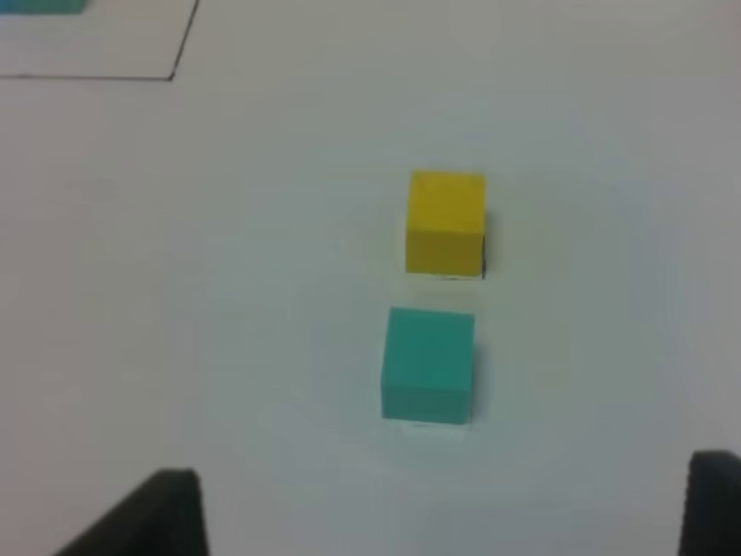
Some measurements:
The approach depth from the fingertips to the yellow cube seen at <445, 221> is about 284 mm.
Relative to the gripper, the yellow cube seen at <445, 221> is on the right.
